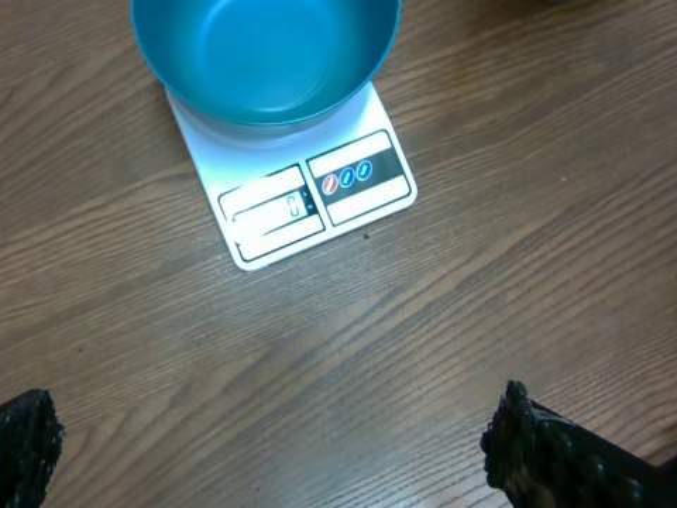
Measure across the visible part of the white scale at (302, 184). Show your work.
Real size ≈ 15.1 cm
Edges: (203, 186), (385, 113)
Apparent size = √((385 − 203)² + (186 − 113)²) = 196 px
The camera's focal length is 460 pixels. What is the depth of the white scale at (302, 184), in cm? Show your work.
Depth = focal length × real size / apparent size = 460 × 15.1 / 196 = 35.4 cm
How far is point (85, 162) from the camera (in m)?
0.37
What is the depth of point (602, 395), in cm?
35.1
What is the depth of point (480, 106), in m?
0.38
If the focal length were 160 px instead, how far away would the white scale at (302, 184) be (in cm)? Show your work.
Depth = focal length × real size / apparent size = 160 × 15.1 / 196 = 12.3 cm
